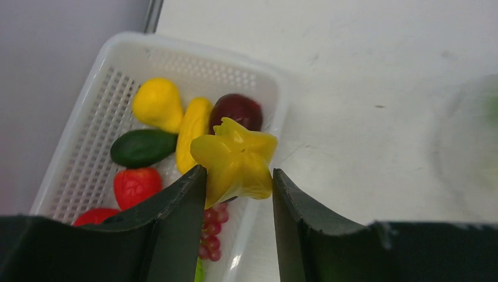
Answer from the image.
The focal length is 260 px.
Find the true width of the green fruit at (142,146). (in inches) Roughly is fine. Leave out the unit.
2

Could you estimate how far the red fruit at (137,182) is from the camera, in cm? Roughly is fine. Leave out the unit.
34

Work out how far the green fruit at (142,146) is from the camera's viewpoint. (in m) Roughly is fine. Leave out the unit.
0.36

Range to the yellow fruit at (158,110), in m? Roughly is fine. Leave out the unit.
0.36

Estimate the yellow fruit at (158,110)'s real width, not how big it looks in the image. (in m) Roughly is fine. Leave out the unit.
0.07

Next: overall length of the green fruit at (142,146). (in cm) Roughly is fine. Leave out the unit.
9

